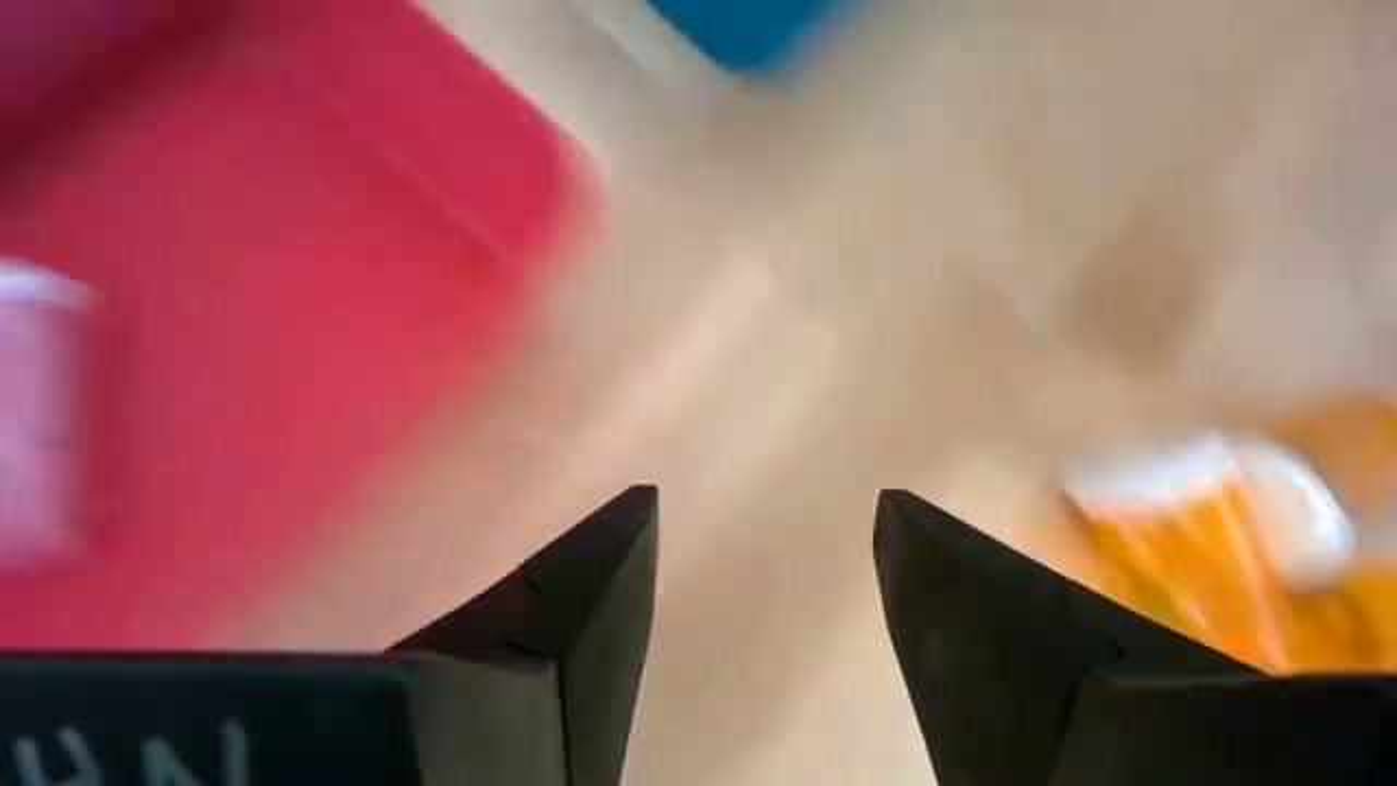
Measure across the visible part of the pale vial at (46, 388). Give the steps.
Physical span ≈ 6.6 cm
Edge pixels: (46, 269), (46, 562)
Span in pixels = 562 − 269 = 293 px
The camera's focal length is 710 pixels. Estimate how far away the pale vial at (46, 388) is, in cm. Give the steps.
Distance from the camera = focal length × physical span ÷ span in pixels = 710 × 6.6 ÷ 293 = 16.0 cm
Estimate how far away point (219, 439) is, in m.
0.169
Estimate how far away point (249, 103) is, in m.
0.182
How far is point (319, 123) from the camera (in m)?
0.186
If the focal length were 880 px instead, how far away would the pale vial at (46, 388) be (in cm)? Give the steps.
Distance from the camera = focal length × physical span ÷ span in pixels = 880 × 6.6 ÷ 293 = 19.8 cm
